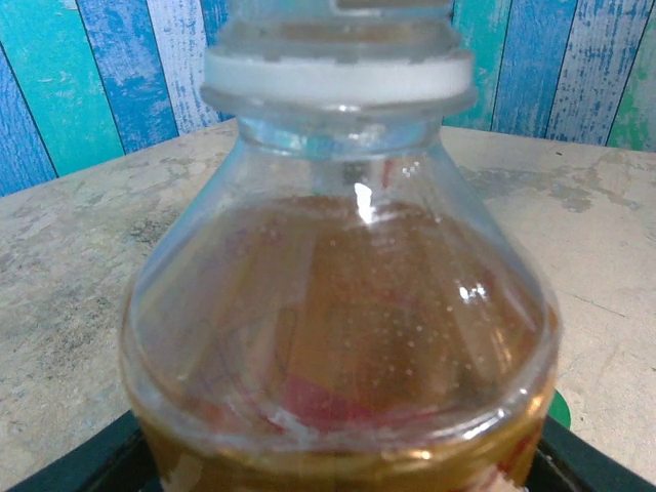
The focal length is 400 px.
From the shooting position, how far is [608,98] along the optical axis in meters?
0.545

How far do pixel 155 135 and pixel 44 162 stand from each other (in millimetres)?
157

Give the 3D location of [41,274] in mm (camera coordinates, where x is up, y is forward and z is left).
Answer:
(-21, 307, 223)

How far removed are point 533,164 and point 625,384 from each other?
32.9 cm

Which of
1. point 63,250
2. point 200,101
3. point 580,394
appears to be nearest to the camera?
point 580,394

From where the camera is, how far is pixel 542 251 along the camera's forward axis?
12.38 inches

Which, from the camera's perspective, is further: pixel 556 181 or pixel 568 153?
pixel 568 153

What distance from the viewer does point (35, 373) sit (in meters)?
0.223

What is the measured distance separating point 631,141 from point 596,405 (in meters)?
0.514

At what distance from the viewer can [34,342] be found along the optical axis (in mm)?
244

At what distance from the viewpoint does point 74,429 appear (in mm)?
193

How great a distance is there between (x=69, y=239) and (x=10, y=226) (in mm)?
77

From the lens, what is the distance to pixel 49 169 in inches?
19.05

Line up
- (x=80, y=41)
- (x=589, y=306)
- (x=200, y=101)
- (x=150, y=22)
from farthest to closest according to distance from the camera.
(x=200, y=101) > (x=150, y=22) > (x=80, y=41) > (x=589, y=306)

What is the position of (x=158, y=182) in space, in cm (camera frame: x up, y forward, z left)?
(7.3, 45.6, 19.6)

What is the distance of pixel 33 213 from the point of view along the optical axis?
0.396 meters

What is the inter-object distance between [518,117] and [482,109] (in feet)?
0.184

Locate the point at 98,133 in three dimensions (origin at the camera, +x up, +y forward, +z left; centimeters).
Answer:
(14.9, 52.4, 30.5)

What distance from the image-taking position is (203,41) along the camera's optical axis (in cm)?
62.6

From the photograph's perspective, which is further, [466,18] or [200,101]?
[200,101]

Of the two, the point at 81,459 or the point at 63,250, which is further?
the point at 63,250

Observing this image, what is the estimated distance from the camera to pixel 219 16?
64.1 cm

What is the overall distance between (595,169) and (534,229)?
185 millimetres
